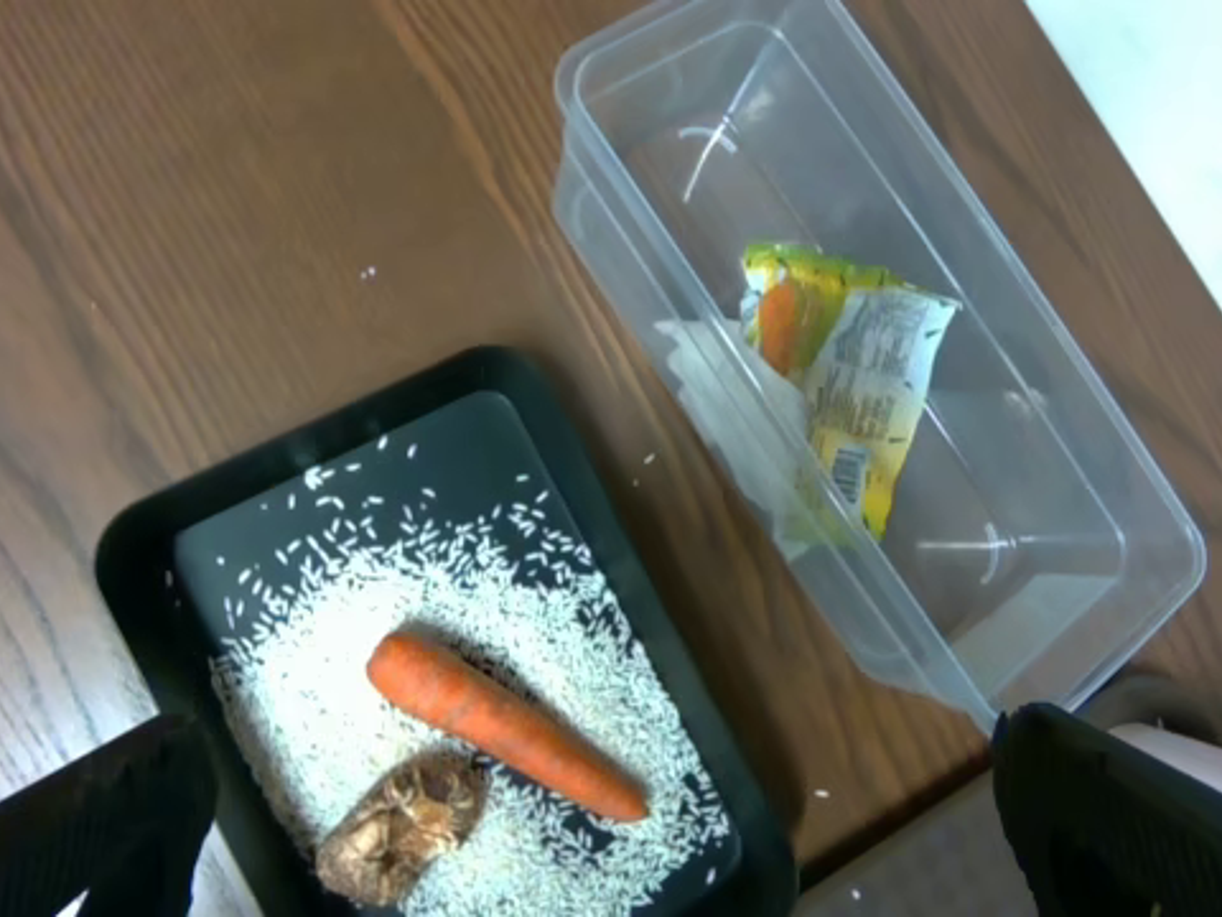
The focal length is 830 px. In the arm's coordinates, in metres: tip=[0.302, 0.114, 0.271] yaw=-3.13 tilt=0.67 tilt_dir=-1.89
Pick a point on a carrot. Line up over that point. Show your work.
Carrot: at (423, 676)
Spot straight below the gripper: (446, 641)
Error right in the picture: about -0.010 m
Error up in the picture: about -0.013 m
Picture right, in the arm's axes = (cos(yaw), sin(yaw)) = (cos(-3.13), sin(-3.13)) = (-1.000, -0.012)
Picture up, in the arm's axes = (-sin(yaw), cos(yaw)) = (0.012, -1.000)
Move = error right * picture right + error up * picture up = -0.010 * (-1.000, -0.012) + (-0.013) * (0.012, -1.000) = (0.010, 0.013) m
New position = tip + move = (0.302, 0.114) + (0.010, 0.013) = (0.312, 0.127) m
Length of the move = sqrt(0.010^2 + 0.013^2) = 0.016 m
Lined up before moving (within 0.02 m)? 0.016 < 0.02, so yes
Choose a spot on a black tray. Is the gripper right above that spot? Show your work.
Black tray: at (212, 505)
Spot straight below the gripper: (446, 641)
Error right in the picture: about -0.099 m
Error up in the picture: about 0.055 m
Picture right, in the arm's axes = (cos(yaw), sin(yaw)) = (cos(-3.13), sin(-3.13)) = (-1.000, -0.012)
Picture up, in the arm's axes = (-sin(yaw), cos(yaw)) = (0.012, -1.000)
Move = error right * picture right + error up * picture up = -0.099 * (-1.000, -0.012) + 0.055 * (0.012, -1.000) = (0.100, -0.054) m
New position = tip + move = (0.302, 0.114) + (0.100, -0.054) = (0.402, 0.060) m
Length of the move = sqrt(0.100^2 + (-0.054)^2) = 0.114 m
Lined up (within 0.02 m)? 0.114 >= 0.02, so no
